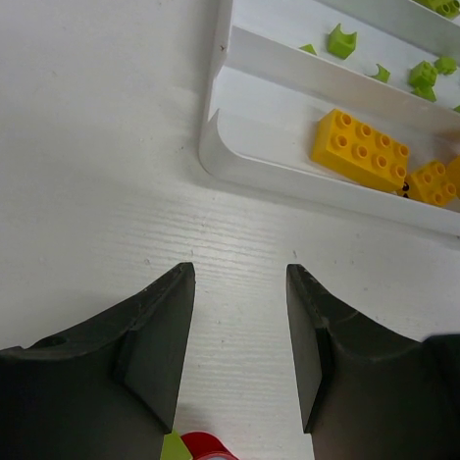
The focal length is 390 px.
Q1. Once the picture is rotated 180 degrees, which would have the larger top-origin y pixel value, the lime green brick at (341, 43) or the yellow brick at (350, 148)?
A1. the lime green brick

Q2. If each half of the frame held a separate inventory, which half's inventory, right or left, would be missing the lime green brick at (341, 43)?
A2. left

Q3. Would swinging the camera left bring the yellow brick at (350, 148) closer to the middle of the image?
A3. no

